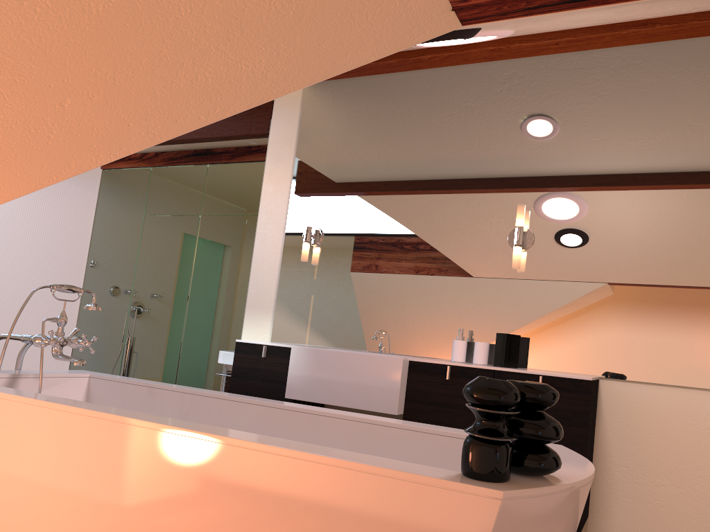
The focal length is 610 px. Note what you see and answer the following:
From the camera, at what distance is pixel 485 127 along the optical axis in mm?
3357

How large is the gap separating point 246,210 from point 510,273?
2.83 meters

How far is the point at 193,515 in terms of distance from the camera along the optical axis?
1477 millimetres

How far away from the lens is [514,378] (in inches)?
108

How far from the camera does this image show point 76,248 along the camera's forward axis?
5.97m

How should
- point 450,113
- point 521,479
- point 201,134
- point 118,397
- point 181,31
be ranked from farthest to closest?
point 201,134
point 450,113
point 118,397
point 521,479
point 181,31

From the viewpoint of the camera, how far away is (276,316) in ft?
12.3

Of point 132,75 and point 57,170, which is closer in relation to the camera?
point 132,75

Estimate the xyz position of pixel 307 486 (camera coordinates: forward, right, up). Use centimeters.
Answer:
(135, -10, -43)

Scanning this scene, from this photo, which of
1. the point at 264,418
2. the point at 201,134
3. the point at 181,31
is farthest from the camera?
the point at 201,134

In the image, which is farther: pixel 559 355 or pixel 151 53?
pixel 559 355

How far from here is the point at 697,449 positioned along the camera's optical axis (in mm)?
2718

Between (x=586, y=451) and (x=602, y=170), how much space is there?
138cm

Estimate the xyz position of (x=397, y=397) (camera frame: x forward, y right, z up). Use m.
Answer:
(2.88, 0.20, -0.50)

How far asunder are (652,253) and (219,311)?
11.5 feet

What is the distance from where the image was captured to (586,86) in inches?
124

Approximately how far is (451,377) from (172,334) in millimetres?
3334

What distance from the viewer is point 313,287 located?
3.66m

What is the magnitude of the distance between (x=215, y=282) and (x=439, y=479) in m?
4.35

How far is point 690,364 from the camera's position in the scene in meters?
2.75

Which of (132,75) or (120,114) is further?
(120,114)

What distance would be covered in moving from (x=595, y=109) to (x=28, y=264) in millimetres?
4846

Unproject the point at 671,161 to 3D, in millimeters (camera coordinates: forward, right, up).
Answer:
(2915, 1502, 612)
